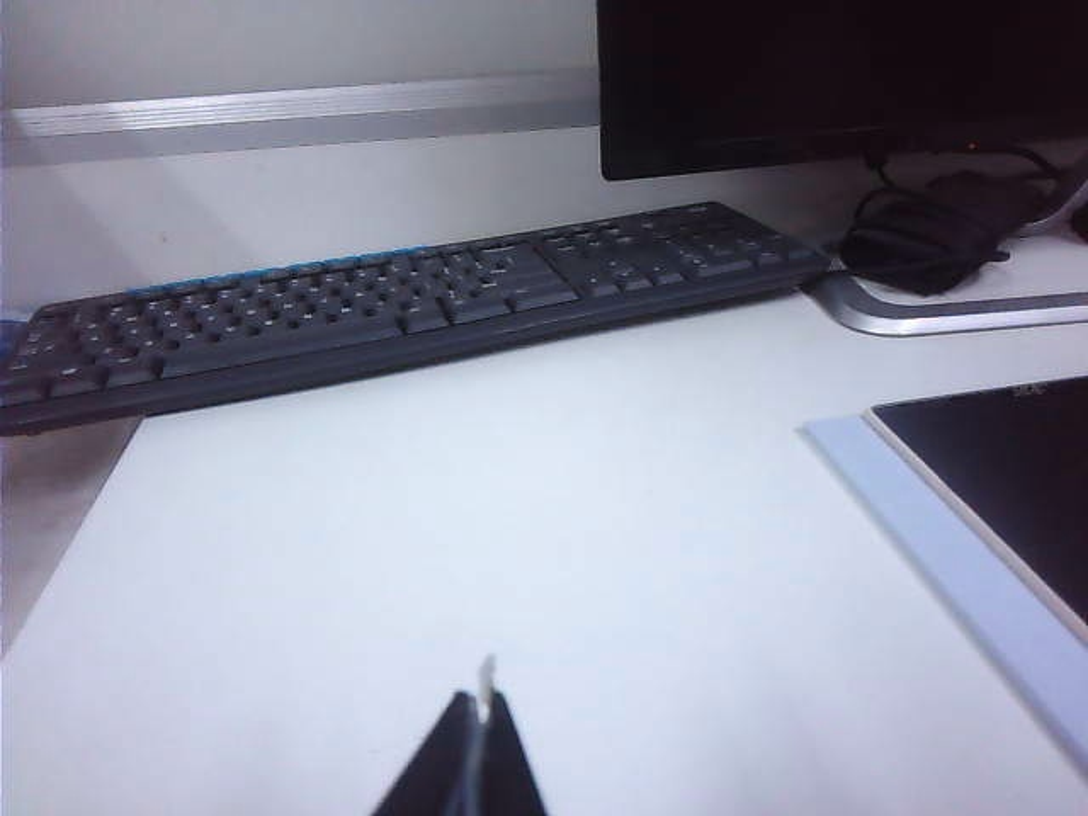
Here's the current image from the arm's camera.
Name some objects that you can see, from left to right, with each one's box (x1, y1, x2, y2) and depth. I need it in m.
1. black keyboard: [0, 202, 828, 435], 0.386 m
2. black computer monitor: [598, 0, 1088, 178], 0.379 m
3. light blue notebook: [804, 416, 1088, 772], 0.220 m
4. black cable bundle: [838, 162, 1046, 294], 0.436 m
5. black tablet: [867, 377, 1088, 643], 0.300 m

